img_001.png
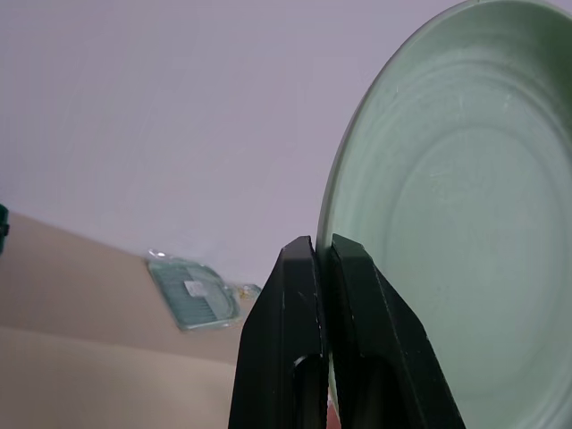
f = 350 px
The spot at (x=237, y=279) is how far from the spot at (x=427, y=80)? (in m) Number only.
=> 0.618
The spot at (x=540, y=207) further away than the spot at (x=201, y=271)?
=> Nope.
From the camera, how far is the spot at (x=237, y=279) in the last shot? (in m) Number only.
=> 0.698
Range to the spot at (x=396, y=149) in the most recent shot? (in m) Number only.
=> 0.120
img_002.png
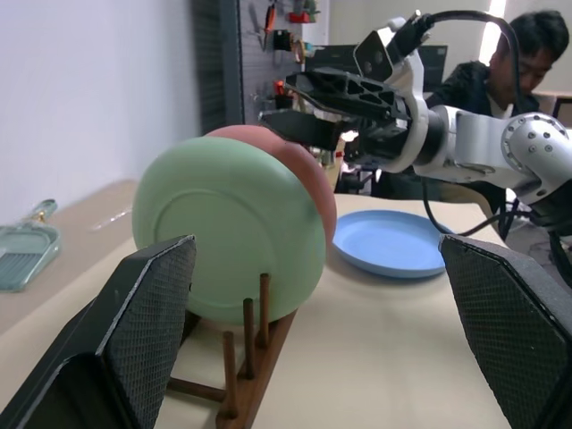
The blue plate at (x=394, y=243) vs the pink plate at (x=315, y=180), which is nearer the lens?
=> pink plate
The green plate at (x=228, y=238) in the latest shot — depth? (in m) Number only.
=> 0.295
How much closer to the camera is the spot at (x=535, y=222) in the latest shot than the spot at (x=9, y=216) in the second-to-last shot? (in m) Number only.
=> 0.107
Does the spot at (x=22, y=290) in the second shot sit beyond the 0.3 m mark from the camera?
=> Yep.
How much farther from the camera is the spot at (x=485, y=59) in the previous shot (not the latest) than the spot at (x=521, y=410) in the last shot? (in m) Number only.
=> 0.063
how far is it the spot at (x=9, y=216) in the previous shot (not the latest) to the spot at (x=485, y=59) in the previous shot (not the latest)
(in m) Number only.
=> 0.526
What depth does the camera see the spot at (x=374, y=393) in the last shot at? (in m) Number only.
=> 0.298
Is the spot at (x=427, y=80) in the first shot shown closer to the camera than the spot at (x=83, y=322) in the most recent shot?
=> Nope.
